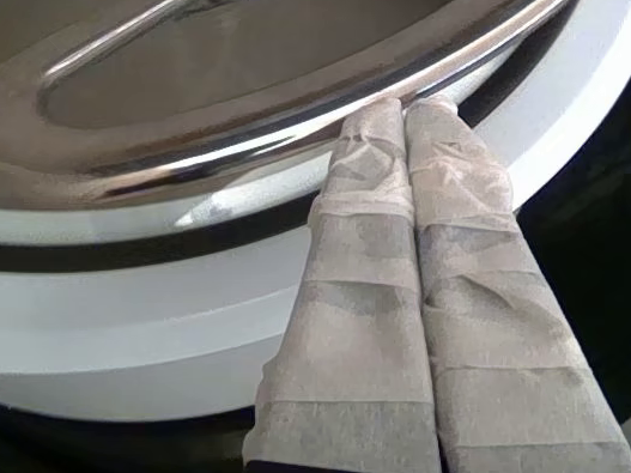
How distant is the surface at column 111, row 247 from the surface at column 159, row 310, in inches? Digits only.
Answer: 0.7
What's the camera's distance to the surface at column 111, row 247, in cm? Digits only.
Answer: 17.6
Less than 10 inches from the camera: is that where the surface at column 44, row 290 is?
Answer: Yes
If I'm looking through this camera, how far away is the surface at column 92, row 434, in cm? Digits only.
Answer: 27.6
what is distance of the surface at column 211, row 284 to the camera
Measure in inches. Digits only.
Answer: 6.8
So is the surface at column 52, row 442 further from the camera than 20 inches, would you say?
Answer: No
